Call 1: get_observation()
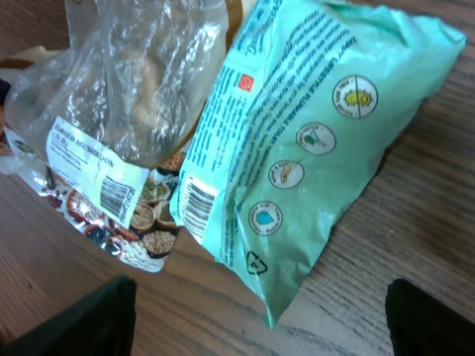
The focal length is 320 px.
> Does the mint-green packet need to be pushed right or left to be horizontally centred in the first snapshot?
Left
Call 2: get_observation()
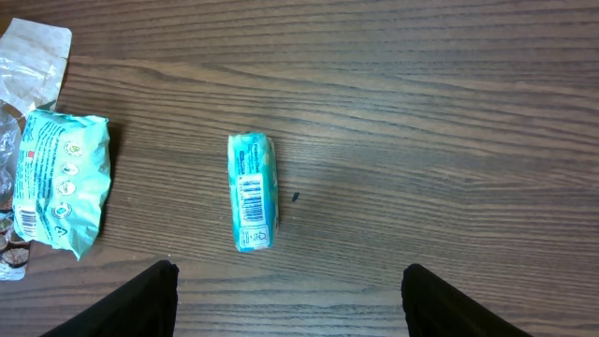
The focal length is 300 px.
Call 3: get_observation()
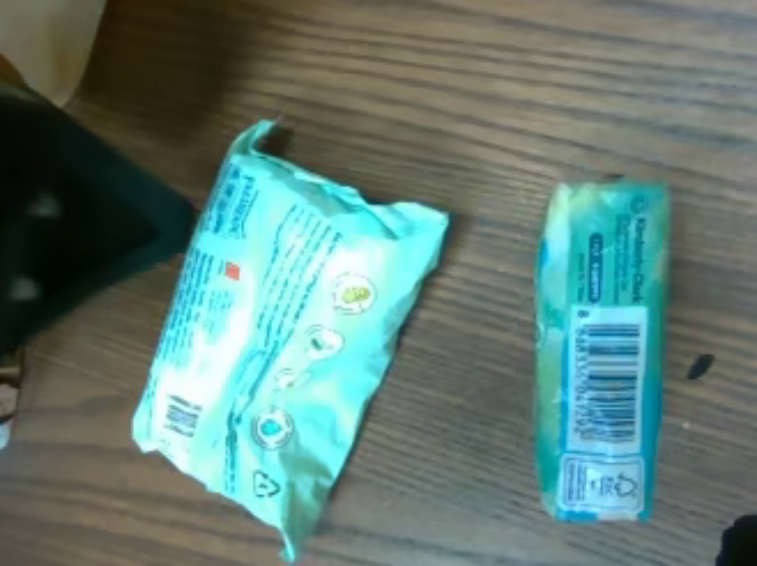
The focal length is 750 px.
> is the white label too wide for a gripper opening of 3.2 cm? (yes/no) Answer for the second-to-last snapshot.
No
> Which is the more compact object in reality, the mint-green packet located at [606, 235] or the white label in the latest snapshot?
The white label
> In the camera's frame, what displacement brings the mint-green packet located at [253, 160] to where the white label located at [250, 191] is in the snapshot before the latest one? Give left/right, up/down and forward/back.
Left: 0.2 cm / down: 1.9 cm / back: 0.0 cm
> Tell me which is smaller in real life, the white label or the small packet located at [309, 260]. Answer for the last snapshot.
The white label
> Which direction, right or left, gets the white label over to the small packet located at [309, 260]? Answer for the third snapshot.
Left
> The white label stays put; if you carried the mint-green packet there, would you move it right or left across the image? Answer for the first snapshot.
Left
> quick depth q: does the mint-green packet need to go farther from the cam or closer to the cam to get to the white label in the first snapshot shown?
Farther
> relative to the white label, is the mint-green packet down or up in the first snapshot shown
Up
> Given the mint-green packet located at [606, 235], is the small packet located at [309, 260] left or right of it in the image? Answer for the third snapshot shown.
Left
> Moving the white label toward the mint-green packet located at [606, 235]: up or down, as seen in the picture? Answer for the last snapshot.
Up
